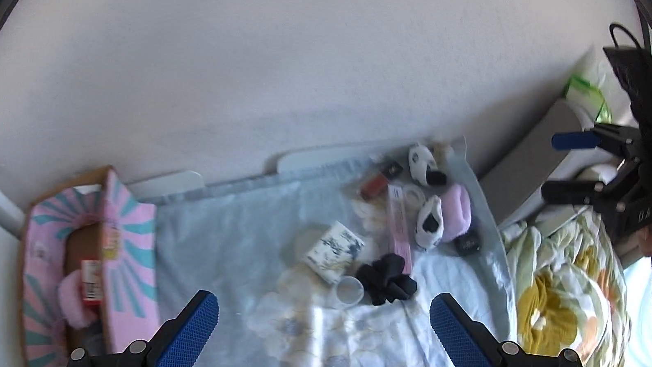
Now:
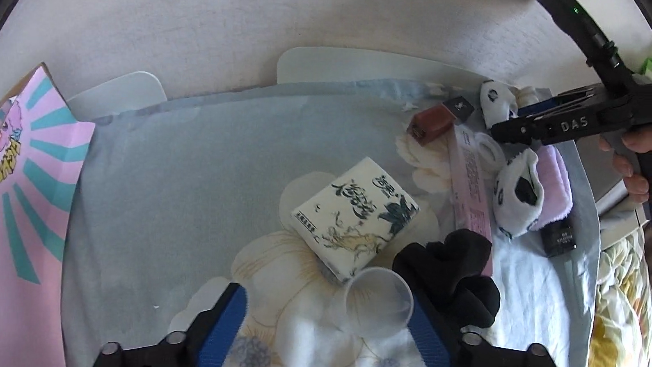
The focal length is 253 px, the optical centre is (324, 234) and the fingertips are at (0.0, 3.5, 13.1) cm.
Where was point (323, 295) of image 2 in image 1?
[323, 293]
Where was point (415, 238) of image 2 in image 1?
[365, 259]
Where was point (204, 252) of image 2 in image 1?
[261, 280]
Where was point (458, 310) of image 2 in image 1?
[390, 293]
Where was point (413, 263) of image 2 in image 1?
[365, 273]
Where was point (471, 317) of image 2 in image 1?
[397, 296]
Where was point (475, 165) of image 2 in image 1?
[401, 210]
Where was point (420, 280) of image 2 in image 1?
[369, 281]
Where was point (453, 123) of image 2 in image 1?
[387, 185]
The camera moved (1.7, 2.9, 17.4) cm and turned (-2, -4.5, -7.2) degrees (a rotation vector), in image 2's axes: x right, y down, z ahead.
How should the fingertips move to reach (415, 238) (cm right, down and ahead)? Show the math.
In image 1: (365, 259)
Lens distortion: too large to triangulate
Depth by eye ≈ 18.0 cm
Right of the camera ≈ 6.7 cm
Down from the camera ≈ 0.3 cm
Offset = (right, down, depth) − fingertips = (6.7, 0.3, 18.0) − (0.0, 3.5, 13.1) = (6.7, -3.2, 4.9) cm
Between the fingers? no
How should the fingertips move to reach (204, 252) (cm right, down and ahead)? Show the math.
In image 1: (261, 280)
Lens distortion: too large to triangulate
Depth by eye ≈ 16.0 cm
Right of the camera ≈ -8.3 cm
Down from the camera ≈ 1.2 cm
Offset = (right, down, depth) − fingertips = (-8.3, 1.2, 16.0) − (0.0, 3.5, 13.1) = (-8.3, -2.3, 2.9) cm
Between the fingers? no
